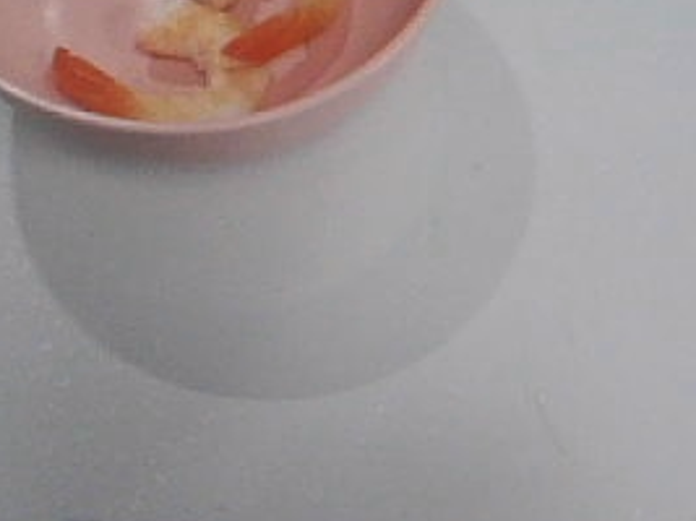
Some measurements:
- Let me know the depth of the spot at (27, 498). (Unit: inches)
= 12.5
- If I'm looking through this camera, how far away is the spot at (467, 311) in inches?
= 13.1
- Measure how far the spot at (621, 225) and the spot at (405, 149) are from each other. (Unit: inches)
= 2.5
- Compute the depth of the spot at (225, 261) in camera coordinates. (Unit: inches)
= 13.4
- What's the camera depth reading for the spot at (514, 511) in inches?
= 12.3
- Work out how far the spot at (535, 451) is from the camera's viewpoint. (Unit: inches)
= 12.5
